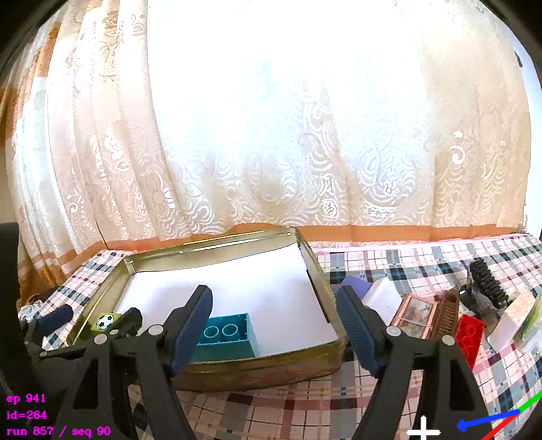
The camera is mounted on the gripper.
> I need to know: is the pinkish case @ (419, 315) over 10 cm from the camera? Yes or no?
Yes.
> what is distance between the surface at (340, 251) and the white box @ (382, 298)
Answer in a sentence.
My estimate is 13.0 cm.
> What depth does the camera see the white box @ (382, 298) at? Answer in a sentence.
Its depth is about 17.8 cm.
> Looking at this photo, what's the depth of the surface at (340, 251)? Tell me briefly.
Depth: 30.3 cm.
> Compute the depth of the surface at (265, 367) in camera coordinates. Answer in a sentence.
Its depth is about 12.3 cm.
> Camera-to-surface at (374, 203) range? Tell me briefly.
Roughly 28.7 cm from the viewpoint.
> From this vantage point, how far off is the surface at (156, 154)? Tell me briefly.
Looks like 28.9 cm.
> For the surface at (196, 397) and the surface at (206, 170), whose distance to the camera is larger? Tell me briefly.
Probably the surface at (206, 170).
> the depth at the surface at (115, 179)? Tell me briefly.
33.4 cm or so.
